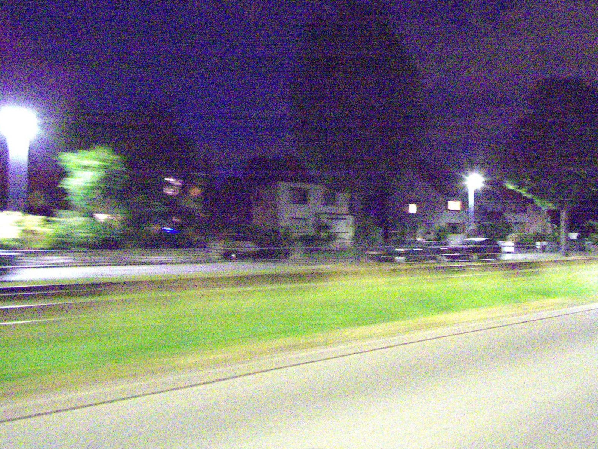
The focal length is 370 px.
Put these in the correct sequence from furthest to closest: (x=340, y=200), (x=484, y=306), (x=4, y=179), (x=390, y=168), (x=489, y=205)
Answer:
(x=4, y=179) → (x=489, y=205) → (x=340, y=200) → (x=390, y=168) → (x=484, y=306)

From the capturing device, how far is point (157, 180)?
79.4ft

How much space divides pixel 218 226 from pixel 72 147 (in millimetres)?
18706

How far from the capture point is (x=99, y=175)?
19331mm

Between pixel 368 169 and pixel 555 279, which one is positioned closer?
pixel 555 279

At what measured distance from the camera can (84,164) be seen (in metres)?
20.0

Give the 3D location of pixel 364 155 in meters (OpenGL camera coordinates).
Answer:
(3.28, 3.30, -18.18)

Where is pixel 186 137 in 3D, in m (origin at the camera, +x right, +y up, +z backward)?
(-6.68, 4.93, -22.26)

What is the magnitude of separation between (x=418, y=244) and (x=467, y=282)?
12.8 m

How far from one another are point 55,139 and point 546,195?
31.4 metres

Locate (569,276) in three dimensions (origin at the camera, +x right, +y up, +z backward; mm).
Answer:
(6708, -1239, -8792)

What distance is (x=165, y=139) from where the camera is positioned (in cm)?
2166

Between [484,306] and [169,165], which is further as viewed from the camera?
[169,165]

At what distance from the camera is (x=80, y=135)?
71.2 ft

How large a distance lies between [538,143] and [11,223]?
106 feet

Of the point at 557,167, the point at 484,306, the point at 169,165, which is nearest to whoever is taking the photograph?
the point at 484,306

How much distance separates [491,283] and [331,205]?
95.2 ft

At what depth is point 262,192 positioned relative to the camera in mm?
36880

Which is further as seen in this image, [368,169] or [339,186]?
[339,186]

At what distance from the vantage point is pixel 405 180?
157ft

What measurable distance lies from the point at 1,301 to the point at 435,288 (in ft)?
28.9

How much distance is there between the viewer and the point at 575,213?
6483cm

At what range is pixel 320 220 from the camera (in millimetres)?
35041
